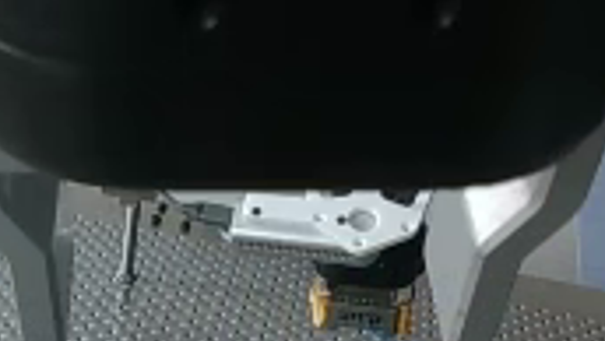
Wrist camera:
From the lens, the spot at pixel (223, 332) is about 870 millimeters away.
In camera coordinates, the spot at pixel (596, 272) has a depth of 1136 millimeters.
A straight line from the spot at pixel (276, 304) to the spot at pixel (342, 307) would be 233 millimeters long.
